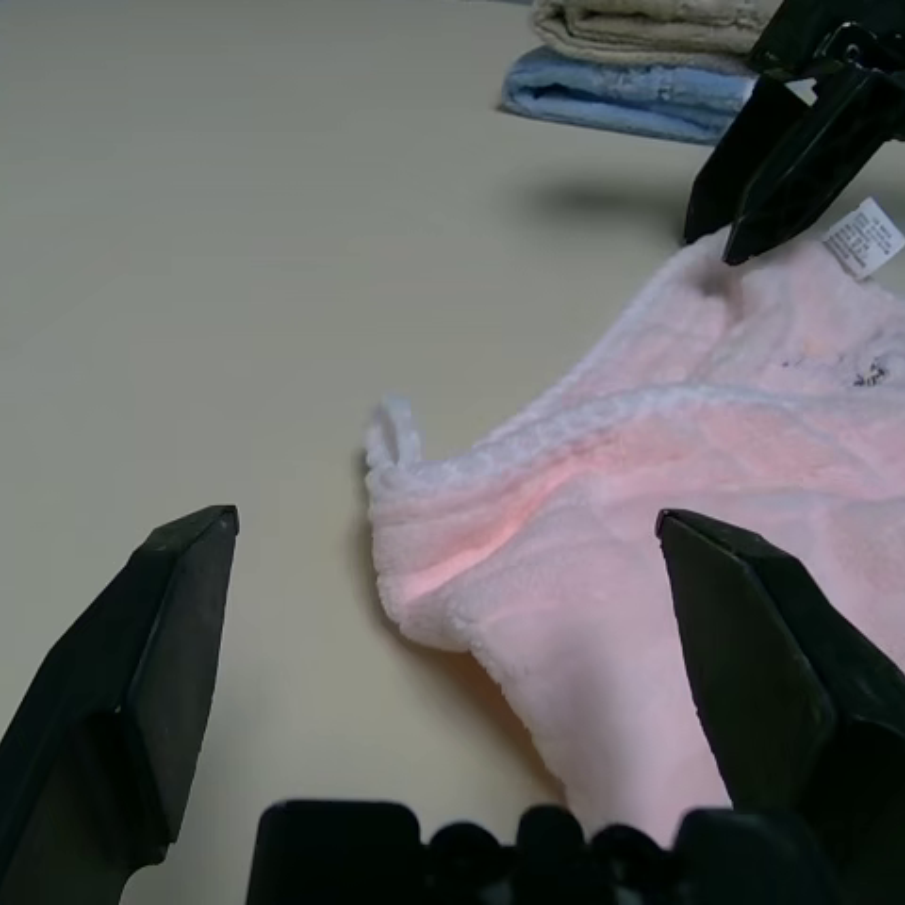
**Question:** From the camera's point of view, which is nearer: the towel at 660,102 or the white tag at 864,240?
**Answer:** The white tag is closer.

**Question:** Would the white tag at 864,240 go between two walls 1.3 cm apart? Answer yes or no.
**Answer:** No

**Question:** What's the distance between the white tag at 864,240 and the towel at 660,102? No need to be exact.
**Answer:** Roughly 20 cm.

